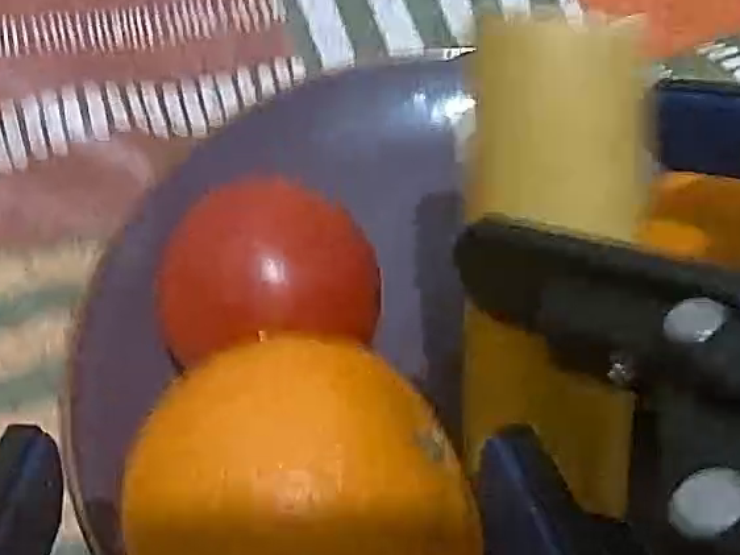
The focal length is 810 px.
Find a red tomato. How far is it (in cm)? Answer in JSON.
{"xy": [270, 273], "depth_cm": 16.4}
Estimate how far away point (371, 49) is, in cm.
26.6
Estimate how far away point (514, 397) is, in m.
0.135
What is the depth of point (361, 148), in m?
0.218
